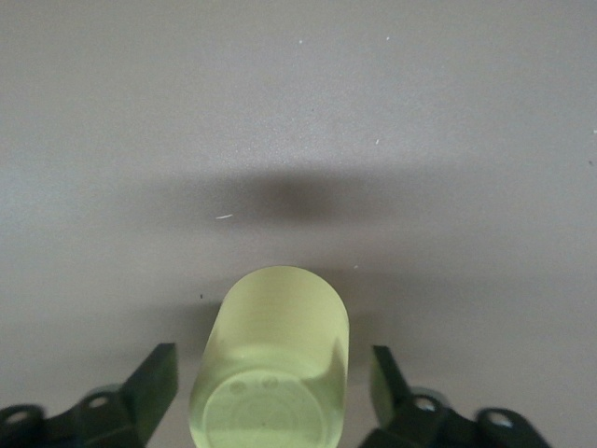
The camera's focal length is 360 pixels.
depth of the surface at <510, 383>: Seen from the camera, the surface at <510, 383> lies at a depth of 210 mm.
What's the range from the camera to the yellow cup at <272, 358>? Along the camera's viewing axis, the yellow cup at <272, 358> is 124 mm out.
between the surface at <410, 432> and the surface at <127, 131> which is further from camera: Checking the surface at <410, 432> against the surface at <127, 131>, the farther from the camera turns out to be the surface at <127, 131>.
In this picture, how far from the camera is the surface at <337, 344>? The photo places the surface at <337, 344> at a depth of 153 mm.
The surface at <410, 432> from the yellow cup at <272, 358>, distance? The distance of the surface at <410, 432> from the yellow cup at <272, 358> is about 49 mm.
